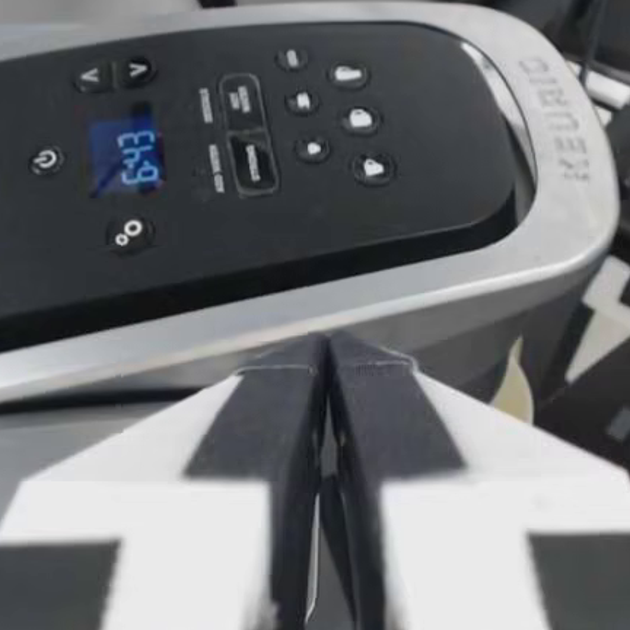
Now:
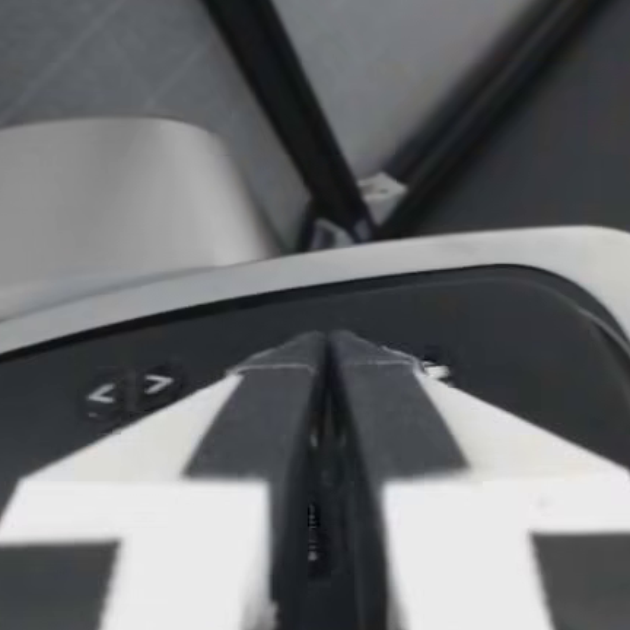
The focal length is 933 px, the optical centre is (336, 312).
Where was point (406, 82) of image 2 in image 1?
hidden
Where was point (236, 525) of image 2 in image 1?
on the gripper
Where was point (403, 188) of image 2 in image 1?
hidden
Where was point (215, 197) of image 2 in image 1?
[172, 2]
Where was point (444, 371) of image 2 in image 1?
[359, 74]
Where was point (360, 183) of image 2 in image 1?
hidden
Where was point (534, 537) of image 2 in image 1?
on the gripper
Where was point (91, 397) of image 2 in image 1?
[75, 85]
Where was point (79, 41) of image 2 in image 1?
out of view
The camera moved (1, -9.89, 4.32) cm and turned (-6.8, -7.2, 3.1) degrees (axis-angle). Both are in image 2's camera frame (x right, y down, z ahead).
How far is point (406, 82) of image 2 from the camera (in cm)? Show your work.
Match in image 1: hidden, so can't triangulate
Depth ≈ 47.9 cm
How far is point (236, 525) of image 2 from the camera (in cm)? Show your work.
Match in image 1: it moves with the camera, so can't triangulate
Depth ≈ 6.4 cm
